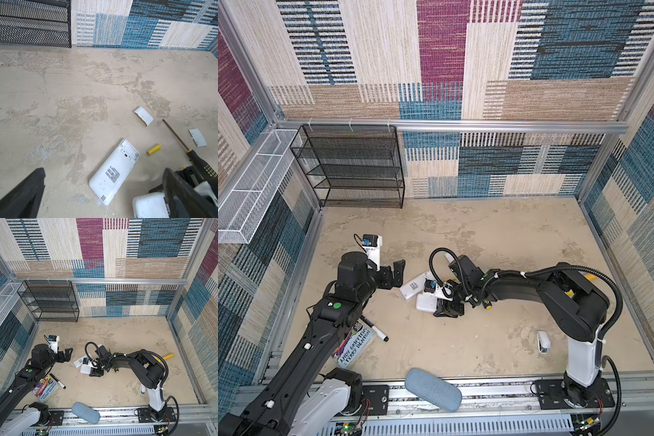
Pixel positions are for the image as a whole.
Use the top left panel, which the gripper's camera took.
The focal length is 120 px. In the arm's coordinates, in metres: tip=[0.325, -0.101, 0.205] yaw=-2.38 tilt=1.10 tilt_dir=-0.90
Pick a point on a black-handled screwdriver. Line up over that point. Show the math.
Black-handled screwdriver: at (200, 160)
Spot straight below the gripper: (85, 190)
Offset right in the picture ≈ 0.279 m
Offset up in the picture ≈ 0.057 m
Picture right, in the arm's axes = (cos(yaw), sin(yaw)) = (cos(-2.38), sin(-2.38)) = (-0.724, -0.690)
Picture up, in the arm's axes = (-sin(yaw), cos(yaw)) = (0.690, -0.724)
Move = offset right × picture right + offset up × picture up = 0.279 × (-0.724, -0.690) + 0.057 × (0.690, -0.724) = (-0.163, -0.234) m
Goal = tip + move = (0.325, -0.101) + (-0.163, -0.234) = (0.162, -0.335) m
Distance to move = √((-0.163)² + (-0.234)²) = 0.285 m
Lined up before moving (within 0.02 m)? 0.285 ≥ 0.02, so no
